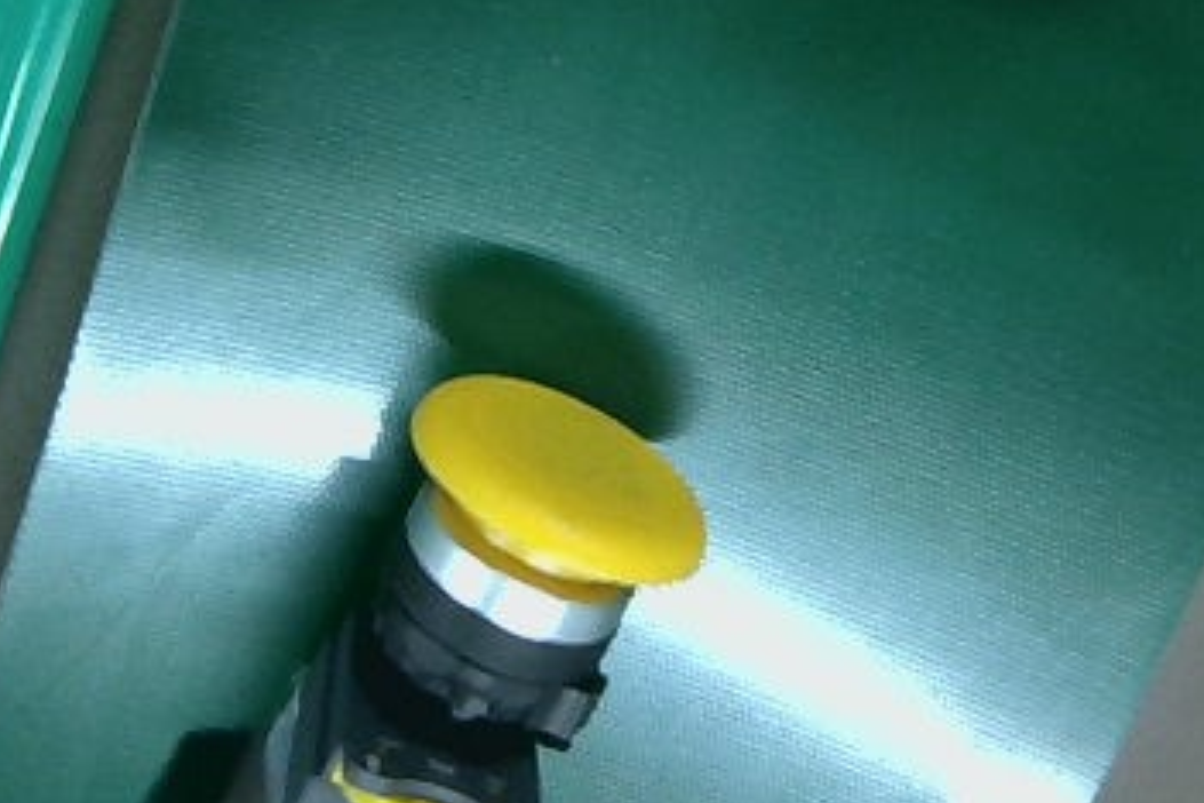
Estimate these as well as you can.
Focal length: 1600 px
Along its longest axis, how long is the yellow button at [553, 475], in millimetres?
38
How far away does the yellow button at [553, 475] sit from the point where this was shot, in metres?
0.188
